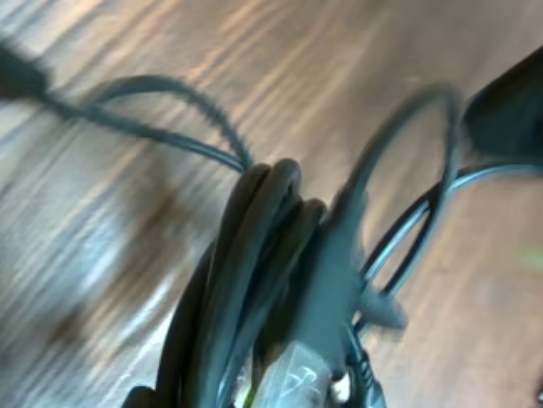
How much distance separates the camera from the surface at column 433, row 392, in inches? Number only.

10.6

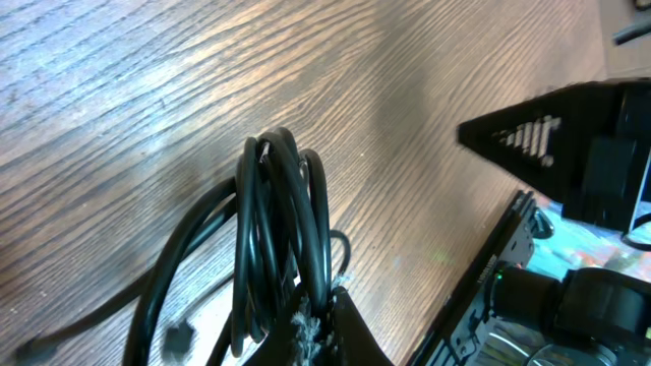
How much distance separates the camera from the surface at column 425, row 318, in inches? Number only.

14.6

